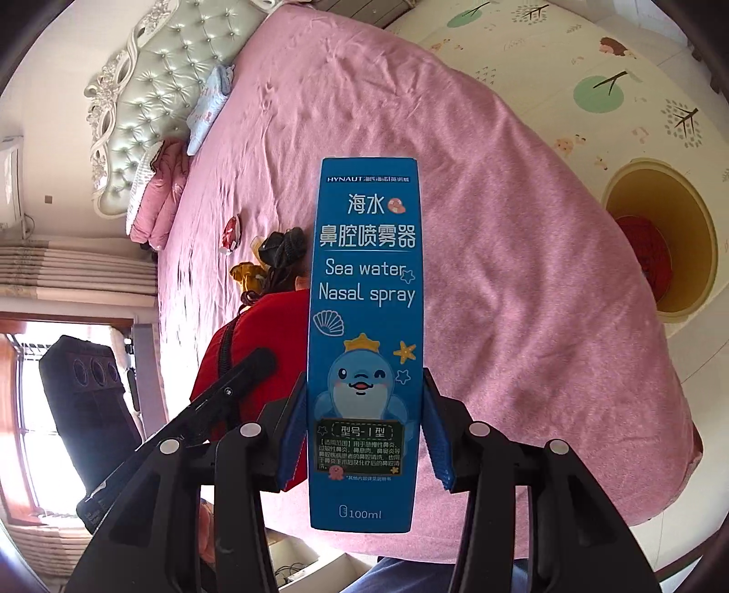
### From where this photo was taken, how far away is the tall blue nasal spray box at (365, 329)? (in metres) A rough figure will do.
0.11 meters.

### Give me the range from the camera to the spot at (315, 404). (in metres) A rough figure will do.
0.10 meters.

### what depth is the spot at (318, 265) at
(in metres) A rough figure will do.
0.11 meters.

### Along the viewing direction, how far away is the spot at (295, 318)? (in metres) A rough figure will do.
0.18 meters.

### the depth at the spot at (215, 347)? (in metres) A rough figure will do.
0.17 meters.

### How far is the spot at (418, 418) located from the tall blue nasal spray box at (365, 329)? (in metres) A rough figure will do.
0.04 meters.

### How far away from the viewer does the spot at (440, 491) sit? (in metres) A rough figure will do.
0.24 meters.

